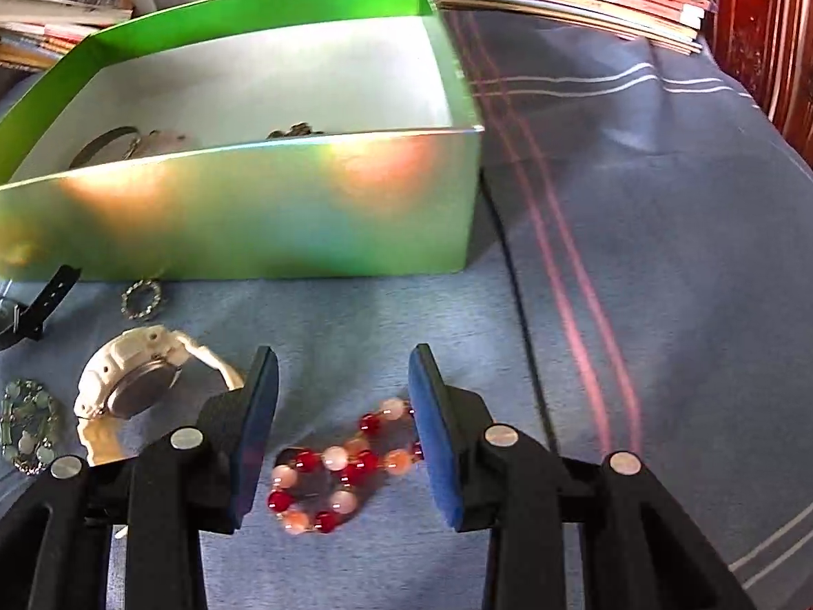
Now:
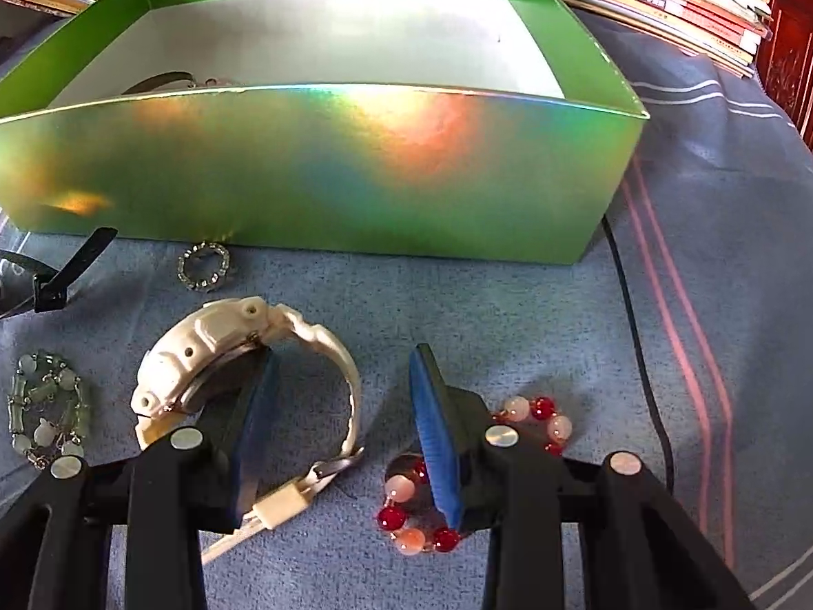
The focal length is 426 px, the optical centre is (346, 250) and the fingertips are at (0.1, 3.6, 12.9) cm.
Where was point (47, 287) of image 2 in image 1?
[23, 323]
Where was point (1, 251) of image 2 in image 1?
out of view
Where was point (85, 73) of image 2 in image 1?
[49, 133]
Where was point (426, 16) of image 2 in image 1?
[345, 45]
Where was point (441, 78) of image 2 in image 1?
[356, 105]
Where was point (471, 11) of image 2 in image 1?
[387, 34]
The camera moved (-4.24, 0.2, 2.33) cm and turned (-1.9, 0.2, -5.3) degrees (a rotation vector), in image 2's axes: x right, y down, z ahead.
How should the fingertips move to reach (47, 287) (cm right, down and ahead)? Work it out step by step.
Same point in image 1: (23, 323)
Lens distortion: too large to triangulate
Depth ≈ 14.0 cm
Right of the camera ≈ -12.1 cm
Down from the camera ≈ 1.5 cm
Offset = (right, down, depth) - fingertips = (-12.1, 1.5, 14.0) - (0.1, 3.6, 12.9) = (-12.2, -2.1, 1.1) cm
Between the fingers? no
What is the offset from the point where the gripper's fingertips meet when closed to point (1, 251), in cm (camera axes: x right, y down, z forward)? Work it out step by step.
Same point in image 1: out of view, so can't triangulate
Depth ≈ 15.8 cm
Right of the camera ≈ -17.0 cm
Down from the camera ≈ 0.0 cm
Offset = (right, down, depth) - fingertips = (-17.0, 0.0, 15.8) - (0.1, 3.6, 12.9) = (-17.1, -3.6, 2.9) cm
Between the fingers? no
